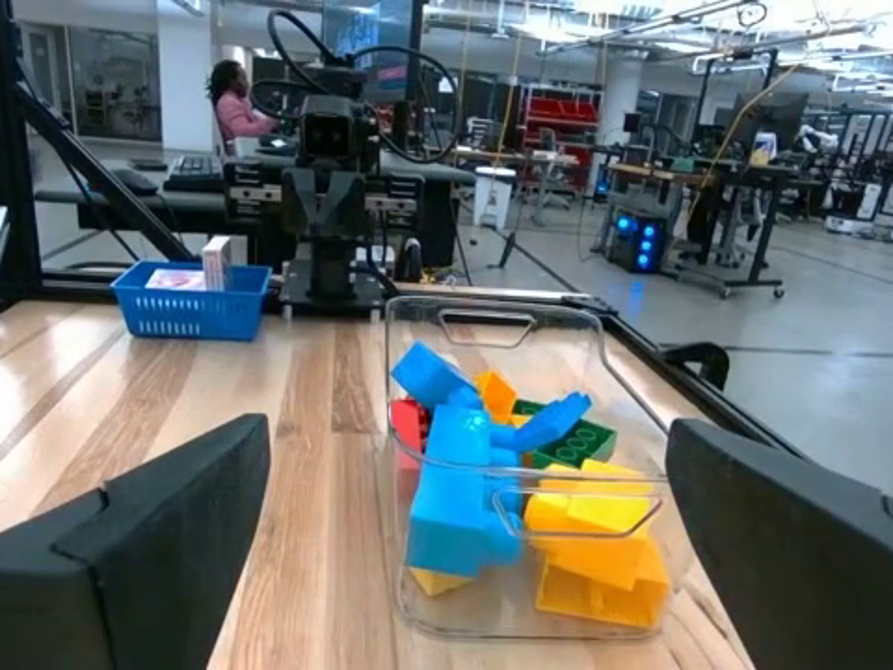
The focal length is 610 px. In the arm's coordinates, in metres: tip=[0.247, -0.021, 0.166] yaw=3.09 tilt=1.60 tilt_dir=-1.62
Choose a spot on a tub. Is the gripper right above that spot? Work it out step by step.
Tub: at (499, 468)
Spot straight below the gripper: below the image
Error right in the image ≈ 0.048 m
Error up in the image ≈ 0.197 m
Image right, in the arm's axes = (cos(yaw), sin(yaw)) = (cos(3.09), sin(3.09)) = (-0.999, 0.052)
Image up, in the arm's axes = (-sin(yaw), cos(yaw)) = (-0.052, -0.999)
Move = error right × image right + error up × image up = 0.048 × (-0.999, 0.052) + 0.197 × (-0.052, -0.999) = (-0.058, -0.194) m
New position = tip + move = (0.247, -0.021) + (-0.058, -0.194) = (0.189, -0.215) m
Length of the move = √((-0.058)² + (-0.194)²) = 0.202 m
Lined up (within 0.02 m)? 0.202 ≥ 0.02, so no
